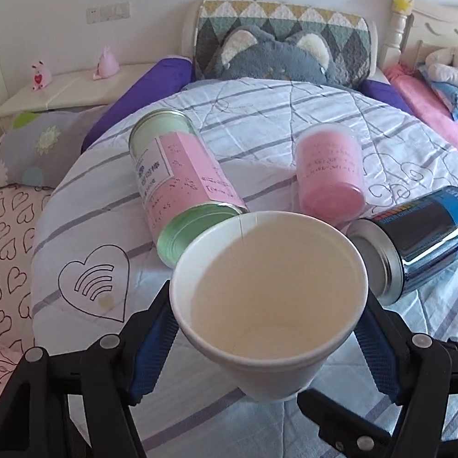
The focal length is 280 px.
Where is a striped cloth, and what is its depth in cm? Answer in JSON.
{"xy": [214, 446], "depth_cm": 11.7}
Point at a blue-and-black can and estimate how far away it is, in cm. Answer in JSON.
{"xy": [403, 245], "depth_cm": 15.9}
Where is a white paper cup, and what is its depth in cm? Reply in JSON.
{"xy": [268, 290], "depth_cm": 13.5}
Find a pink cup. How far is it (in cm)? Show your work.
Location: (327, 149)
Opposite edges: (297, 177), (363, 172)
Size in pixels = sqrt((363 - 297)^2 + (177 - 172)^2) = 66 px
True size: about 5.5 cm
Depth = focal length * true size / size in pixels = 280 * 5.5 / 66 = 23.3 cm
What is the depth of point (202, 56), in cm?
92.5
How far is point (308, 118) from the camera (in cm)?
36.4
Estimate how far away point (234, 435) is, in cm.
12.3
